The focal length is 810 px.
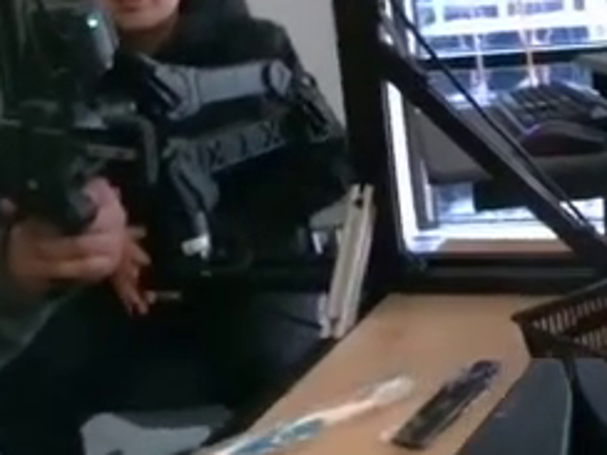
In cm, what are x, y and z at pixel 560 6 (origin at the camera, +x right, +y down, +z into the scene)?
(101.0, -88.2, 309.0)

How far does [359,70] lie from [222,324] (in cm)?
33.7

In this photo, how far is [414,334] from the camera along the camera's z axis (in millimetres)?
685

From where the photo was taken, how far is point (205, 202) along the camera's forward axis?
91.3 centimetres

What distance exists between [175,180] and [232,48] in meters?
0.259

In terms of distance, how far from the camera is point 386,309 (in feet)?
2.479

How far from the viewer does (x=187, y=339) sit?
0.962 m

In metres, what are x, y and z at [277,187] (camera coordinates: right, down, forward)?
(-0.026, -0.048, 1.025)

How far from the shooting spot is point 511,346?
24.71 inches

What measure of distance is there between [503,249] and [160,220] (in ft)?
1.187

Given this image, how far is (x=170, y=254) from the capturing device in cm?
91.6

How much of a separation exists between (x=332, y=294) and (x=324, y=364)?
8.8 cm

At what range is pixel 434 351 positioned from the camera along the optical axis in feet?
2.110

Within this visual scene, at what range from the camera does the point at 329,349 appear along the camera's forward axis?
686mm

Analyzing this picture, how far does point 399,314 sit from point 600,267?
0.188 m

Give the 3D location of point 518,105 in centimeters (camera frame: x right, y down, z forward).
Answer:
(32.0, -18.3, 118.0)

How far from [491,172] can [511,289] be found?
0.365ft

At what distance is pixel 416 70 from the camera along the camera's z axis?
724 mm
